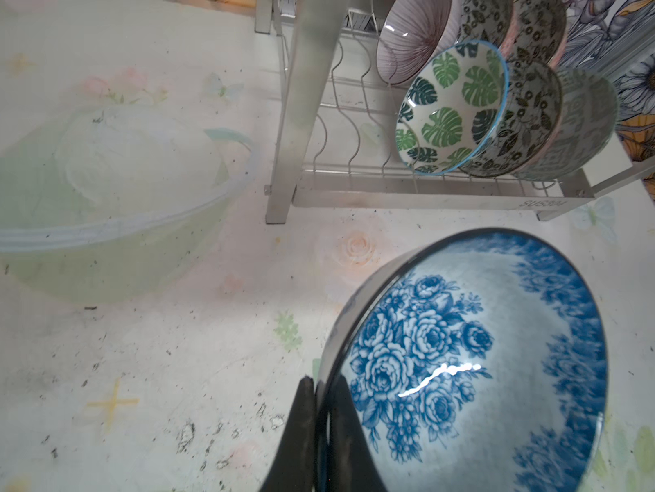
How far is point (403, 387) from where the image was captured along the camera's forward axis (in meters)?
0.14

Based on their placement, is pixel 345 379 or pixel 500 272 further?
pixel 500 272

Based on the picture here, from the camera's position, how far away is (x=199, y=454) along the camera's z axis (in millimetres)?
215

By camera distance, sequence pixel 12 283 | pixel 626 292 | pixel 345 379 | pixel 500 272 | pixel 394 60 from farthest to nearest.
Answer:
pixel 626 292
pixel 394 60
pixel 12 283
pixel 500 272
pixel 345 379

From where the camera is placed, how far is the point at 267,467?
225 mm

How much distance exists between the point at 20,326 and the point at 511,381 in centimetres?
33.3

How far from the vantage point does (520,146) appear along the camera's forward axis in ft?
1.06

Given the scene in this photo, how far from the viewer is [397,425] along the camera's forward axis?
134mm

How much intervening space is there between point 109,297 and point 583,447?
316 millimetres

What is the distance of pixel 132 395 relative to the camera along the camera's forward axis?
0.21m

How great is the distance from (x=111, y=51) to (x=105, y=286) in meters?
0.25

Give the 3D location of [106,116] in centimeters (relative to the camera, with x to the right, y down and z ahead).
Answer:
(-22.8, -12.4, 27.6)

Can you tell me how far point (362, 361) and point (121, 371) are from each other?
20.4cm

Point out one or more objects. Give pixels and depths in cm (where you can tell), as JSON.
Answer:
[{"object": "pale see-through tub", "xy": [88, 204]}, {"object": "blue floral bowl", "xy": [471, 366], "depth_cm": 14.3}]

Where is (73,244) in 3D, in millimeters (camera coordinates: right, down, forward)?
(-219, -1, 234)

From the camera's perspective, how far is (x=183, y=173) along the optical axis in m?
0.28

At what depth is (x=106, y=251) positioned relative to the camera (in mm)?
239

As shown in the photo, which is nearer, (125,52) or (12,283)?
(12,283)
